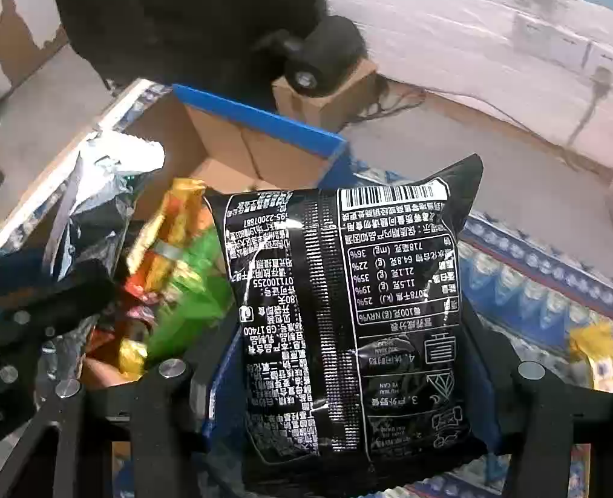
Under 5.2 centimeters from the camera, pixel column 364, row 461? Write 1 for yes and 0 for no.
0
Estimate depth: pixel column 284, row 74. Report lengths in cm. Just the number.
88.6
what's the real distance pixel column 543, row 305 to pixel column 373, row 114
Report lengths in cm. Just the number.
77.6
Looking from the camera, how much further away is pixel column 373, row 114 than pixel column 543, row 305? Report lengths in cm. Just the number.
65.8
whats closer to the camera pixel column 166, row 486 or pixel column 60, row 237
pixel column 166, row 486
